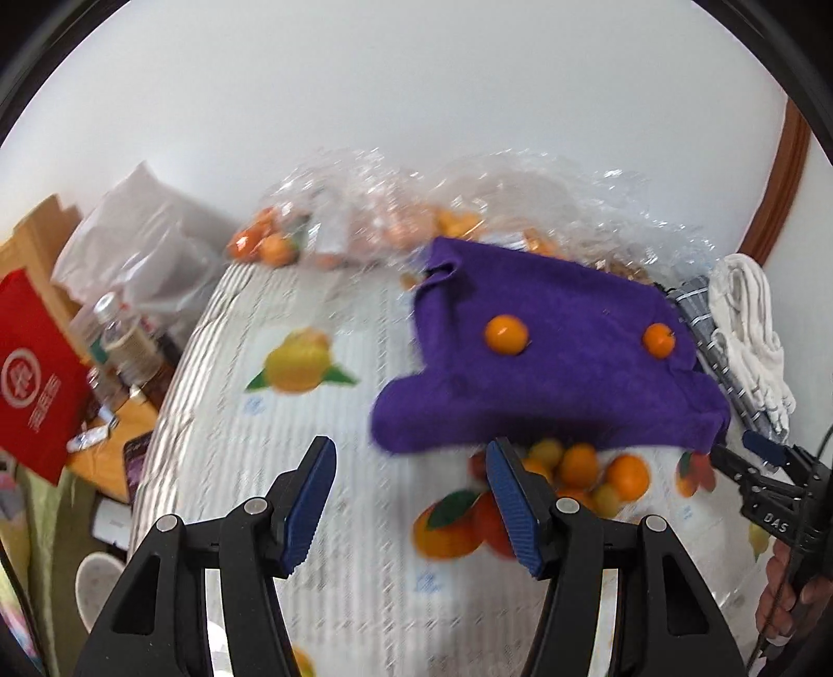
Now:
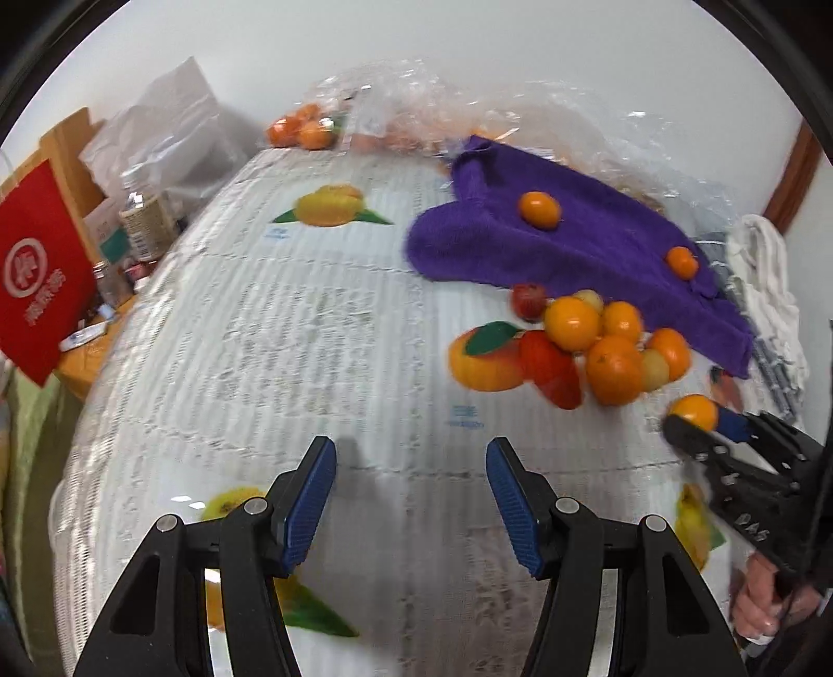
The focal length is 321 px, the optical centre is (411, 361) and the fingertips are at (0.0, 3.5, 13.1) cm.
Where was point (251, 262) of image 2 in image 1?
[236, 443]
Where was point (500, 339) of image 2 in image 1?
[457, 510]
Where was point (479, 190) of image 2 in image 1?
[439, 346]
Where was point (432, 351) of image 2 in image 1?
[399, 530]
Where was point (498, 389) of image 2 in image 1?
[455, 555]
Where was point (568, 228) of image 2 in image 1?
[537, 337]
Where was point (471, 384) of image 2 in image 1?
[432, 554]
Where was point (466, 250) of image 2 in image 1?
[425, 429]
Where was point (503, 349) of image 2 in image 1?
[460, 519]
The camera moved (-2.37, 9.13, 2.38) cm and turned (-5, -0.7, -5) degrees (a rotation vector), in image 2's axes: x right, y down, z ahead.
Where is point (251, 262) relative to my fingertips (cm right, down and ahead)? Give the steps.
Match in image 1: (236, 443)
Lens distortion: too large to triangulate
Estimated depth ≈ 17.7 cm
Right of the camera ≈ -10.1 cm
Down from the camera ≈ -6.3 cm
From the fingertips = (right, down, depth) − fingertips = (-10.1, -6.3, 17.7) − (0.0, 3.5, 13.1) = (-10.1, -9.8, 4.6) cm
Would the fingertips close on that exact spot? no
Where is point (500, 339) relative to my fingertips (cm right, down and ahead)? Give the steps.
Match in image 1: (457, 510)
Lens distortion: too large to triangulate
Estimated depth ≈ 17.2 cm
Right of the camera = (x − centre x) × depth ÷ focal length = (500 − 411) × 17.2 ÷ 321 = 4.8 cm
Down from the camera = (y − centre y) × depth ÷ focal length = (339 − 361) × 17.2 ÷ 321 = -1.2 cm
From the fingertips = (right, down, depth) − fingertips = (4.8, -1.2, 17.2) − (0.0, 3.5, 13.1) = (4.8, -4.7, 4.1) cm
Would the fingertips close on that exact spot? no
